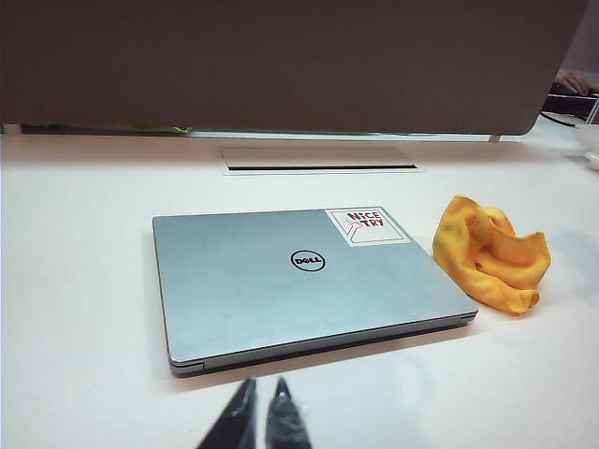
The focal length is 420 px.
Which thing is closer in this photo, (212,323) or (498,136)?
(212,323)

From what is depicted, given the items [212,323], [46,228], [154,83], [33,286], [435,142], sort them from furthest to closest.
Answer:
[435,142] > [154,83] > [46,228] > [33,286] > [212,323]

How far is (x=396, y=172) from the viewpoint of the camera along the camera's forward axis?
795 mm

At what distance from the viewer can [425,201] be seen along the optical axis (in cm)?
71.3

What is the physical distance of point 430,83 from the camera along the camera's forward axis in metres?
0.867

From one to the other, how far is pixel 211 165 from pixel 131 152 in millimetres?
129

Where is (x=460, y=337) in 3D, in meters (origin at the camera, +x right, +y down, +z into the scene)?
(0.162, 0.118, 0.451)

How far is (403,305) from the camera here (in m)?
0.446

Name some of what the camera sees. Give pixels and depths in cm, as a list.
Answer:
- white sticker (367, 225): 57.3 cm

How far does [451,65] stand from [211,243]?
643mm

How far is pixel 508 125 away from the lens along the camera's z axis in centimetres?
101.3

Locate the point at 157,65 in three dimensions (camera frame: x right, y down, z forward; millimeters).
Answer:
(-238, -254, 679)

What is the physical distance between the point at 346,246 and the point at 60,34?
511 mm

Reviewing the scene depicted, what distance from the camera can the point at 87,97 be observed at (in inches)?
26.59

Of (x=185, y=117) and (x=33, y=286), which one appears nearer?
(x=33, y=286)

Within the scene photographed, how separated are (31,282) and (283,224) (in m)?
0.275

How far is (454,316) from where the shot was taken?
449 mm

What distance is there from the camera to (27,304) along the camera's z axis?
394 millimetres
